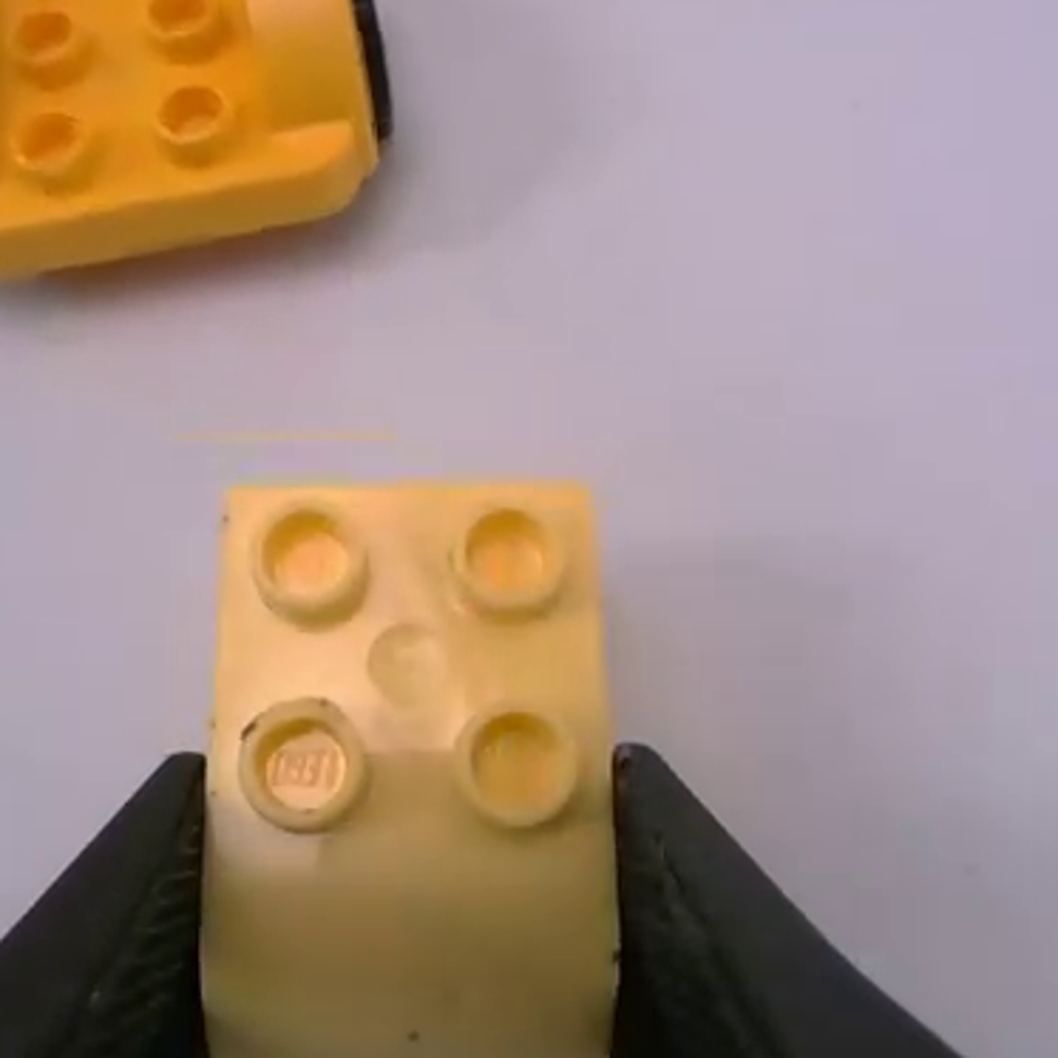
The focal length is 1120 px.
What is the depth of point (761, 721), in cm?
11.5
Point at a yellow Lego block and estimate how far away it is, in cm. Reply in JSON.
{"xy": [412, 889], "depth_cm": 8.2}
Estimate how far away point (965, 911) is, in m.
0.106
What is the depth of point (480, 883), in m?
0.082
